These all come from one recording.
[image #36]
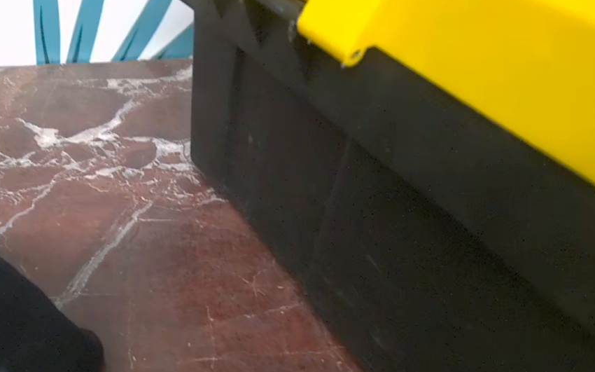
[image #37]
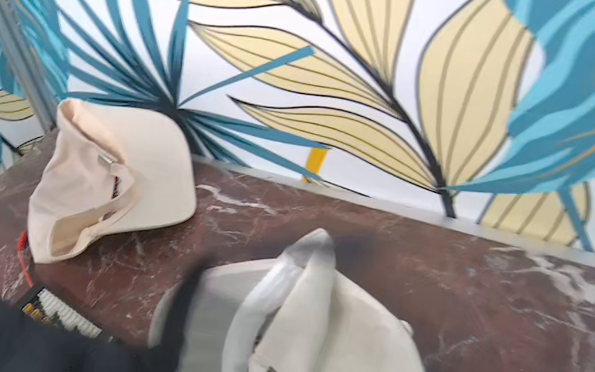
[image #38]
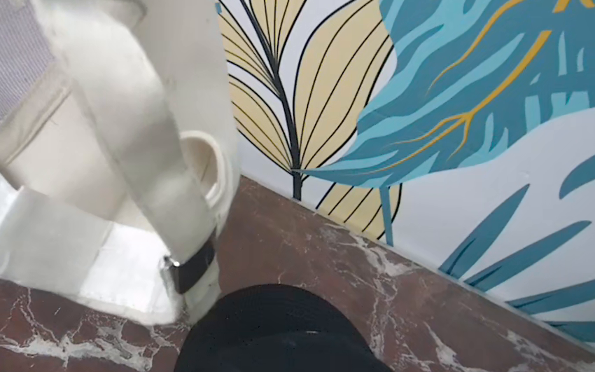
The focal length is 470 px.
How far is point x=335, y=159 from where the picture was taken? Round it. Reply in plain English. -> The depth of point x=335, y=159 is 56 cm.
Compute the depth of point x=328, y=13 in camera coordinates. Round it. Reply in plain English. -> Point x=328, y=13 is at a depth of 50 cm.
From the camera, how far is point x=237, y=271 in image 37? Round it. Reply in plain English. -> The depth of point x=237, y=271 in image 37 is 38 cm.
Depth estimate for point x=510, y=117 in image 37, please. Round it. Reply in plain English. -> The distance from the camera to point x=510, y=117 in image 37 is 48 cm.
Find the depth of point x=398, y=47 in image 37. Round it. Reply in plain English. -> The depth of point x=398, y=47 in image 37 is 49 cm.
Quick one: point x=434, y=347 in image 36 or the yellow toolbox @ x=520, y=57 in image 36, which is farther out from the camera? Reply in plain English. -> Of the yellow toolbox @ x=520, y=57 in image 36 and point x=434, y=347 in image 36, the one with the larger depth is point x=434, y=347 in image 36.
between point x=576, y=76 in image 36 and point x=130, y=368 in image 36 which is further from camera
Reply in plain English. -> Looking at point x=576, y=76 in image 36 and point x=130, y=368 in image 36, the one further back is point x=130, y=368 in image 36.
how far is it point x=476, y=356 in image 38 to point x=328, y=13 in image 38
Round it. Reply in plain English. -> The distance from point x=476, y=356 in image 38 to point x=328, y=13 in image 38 is 32 cm.
